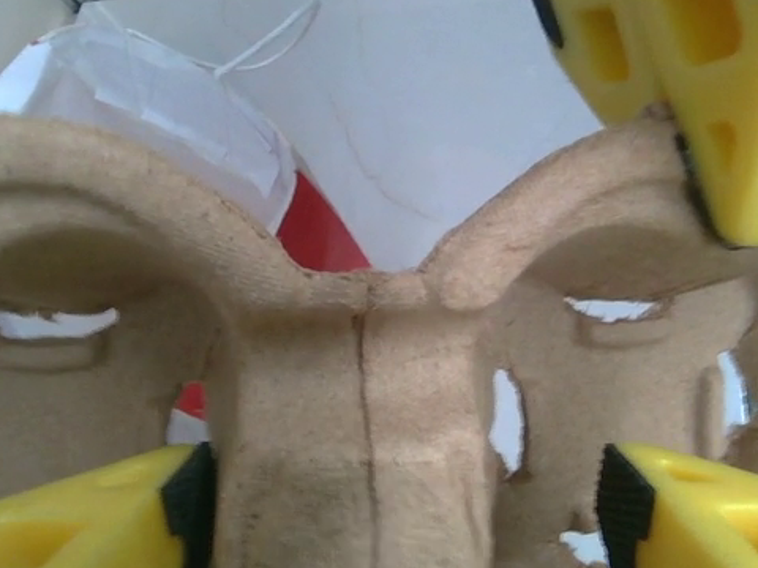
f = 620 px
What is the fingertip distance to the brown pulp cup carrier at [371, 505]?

About 2.2 centimetres.

